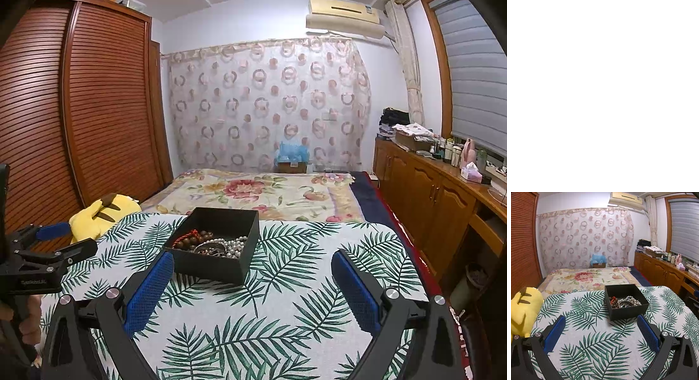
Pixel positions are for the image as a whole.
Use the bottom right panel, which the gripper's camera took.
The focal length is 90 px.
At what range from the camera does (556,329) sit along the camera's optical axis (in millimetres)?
76

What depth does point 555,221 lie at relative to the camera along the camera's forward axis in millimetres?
1396

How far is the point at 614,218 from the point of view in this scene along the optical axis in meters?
1.669

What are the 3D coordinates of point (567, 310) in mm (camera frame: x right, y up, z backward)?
(-138, -89, -296)

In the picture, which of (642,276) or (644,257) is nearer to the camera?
(642,276)

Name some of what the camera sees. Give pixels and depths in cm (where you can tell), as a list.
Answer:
- yellow plush toy (522, 312)
- black open box (628, 313): 25.7 cm
- wooden cabinet (659, 270): 142.0 cm
- floral blanket (587, 278): 115.3 cm
- leaf-print cloth (587, 336): 21.4 cm
- white pearl string (632, 300)

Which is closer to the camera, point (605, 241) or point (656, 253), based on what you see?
point (656, 253)

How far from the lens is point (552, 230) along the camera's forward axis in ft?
4.840

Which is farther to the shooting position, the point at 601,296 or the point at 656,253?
the point at 656,253

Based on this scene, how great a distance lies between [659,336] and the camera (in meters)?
0.062

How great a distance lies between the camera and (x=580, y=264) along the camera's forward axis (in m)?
2.075

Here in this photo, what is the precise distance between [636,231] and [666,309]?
2.284m

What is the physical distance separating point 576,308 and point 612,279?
89.5cm

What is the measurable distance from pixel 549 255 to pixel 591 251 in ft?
3.465

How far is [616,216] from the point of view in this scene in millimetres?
1642

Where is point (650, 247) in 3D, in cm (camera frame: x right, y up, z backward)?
(99.7, 85.0, -164.4)

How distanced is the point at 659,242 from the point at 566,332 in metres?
2.395

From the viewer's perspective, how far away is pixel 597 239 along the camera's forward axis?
1.891 m
